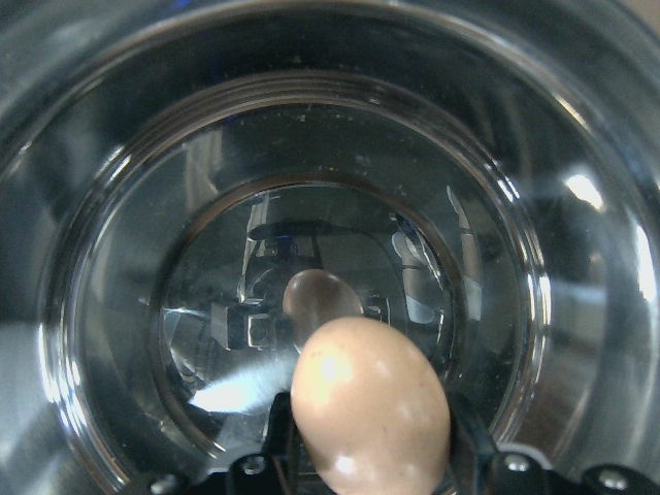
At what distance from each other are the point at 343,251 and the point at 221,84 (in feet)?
0.28

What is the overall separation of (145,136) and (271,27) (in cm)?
6.5

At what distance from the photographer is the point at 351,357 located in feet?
0.45

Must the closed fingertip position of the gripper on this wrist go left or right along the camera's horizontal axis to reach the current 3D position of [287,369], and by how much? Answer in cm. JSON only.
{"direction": "left", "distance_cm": 3.2}

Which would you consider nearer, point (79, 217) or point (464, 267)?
point (79, 217)

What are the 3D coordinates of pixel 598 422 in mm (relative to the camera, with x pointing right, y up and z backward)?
(94, -63, -170)

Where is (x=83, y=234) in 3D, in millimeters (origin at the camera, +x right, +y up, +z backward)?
(-93, 4, -176)

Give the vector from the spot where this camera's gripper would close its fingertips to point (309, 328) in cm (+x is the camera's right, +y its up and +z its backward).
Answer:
(-2.2, 2.4, -4.0)

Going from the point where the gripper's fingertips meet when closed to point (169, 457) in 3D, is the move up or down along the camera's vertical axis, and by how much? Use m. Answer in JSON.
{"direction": "down", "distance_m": 0.028}

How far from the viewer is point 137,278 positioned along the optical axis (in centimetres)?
19.0

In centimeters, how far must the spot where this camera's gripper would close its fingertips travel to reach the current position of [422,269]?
7.5

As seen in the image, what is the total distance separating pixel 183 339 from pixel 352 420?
0.10 metres

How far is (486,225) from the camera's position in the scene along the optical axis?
19.4cm

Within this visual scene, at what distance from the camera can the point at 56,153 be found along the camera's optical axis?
14.6 cm

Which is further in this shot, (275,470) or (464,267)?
(464,267)

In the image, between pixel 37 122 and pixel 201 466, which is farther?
pixel 201 466

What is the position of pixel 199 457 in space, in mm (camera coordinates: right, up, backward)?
(-56, -88, -199)

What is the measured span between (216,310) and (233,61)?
0.337 ft

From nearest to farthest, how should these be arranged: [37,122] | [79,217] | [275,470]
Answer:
[275,470], [37,122], [79,217]

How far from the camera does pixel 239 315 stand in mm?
204

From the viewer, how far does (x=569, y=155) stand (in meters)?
0.15

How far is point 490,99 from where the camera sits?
149mm

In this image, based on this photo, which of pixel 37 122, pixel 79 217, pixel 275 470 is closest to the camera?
pixel 275 470

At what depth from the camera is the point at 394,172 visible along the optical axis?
7.77 inches

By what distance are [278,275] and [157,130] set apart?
0.07 meters

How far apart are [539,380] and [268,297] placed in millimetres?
116

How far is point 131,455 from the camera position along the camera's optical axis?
0.19 metres
